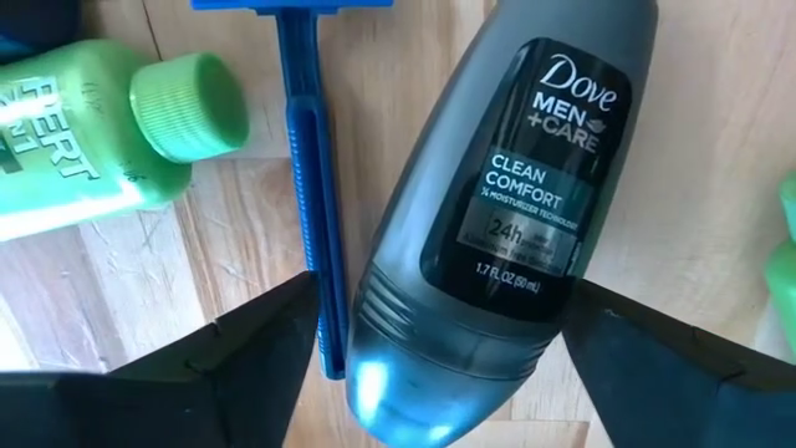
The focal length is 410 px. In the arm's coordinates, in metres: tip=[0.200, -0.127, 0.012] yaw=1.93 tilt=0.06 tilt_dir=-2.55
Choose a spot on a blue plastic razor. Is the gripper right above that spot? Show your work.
Blue plastic razor: at (305, 187)
Spot straight below the gripper: (437, 297)
Offset right in the image ≈ -0.038 m
Offset up in the image ≈ 0.028 m
Image right, in the arm's axes = (cos(yaw), sin(yaw)) = (cos(1.93), sin(1.93)) = (-0.352, 0.936)
Image up, in the arm's axes = (-sin(yaw), cos(yaw)) = (-0.936, -0.352)
Move = offset right × image right + offset up × image up = -0.038 × (-0.352, 0.936) + 0.028 × (-0.936, -0.352) = (-0.013, -0.045) m
Goal = tip + move = (0.200, -0.127) + (-0.013, -0.045) = (0.187, -0.172) m
Distance to move = √((-0.013)² + (-0.045)²) = 0.047 m
Lined up (within 0.02 m)? 0.047 ≥ 0.02, so no
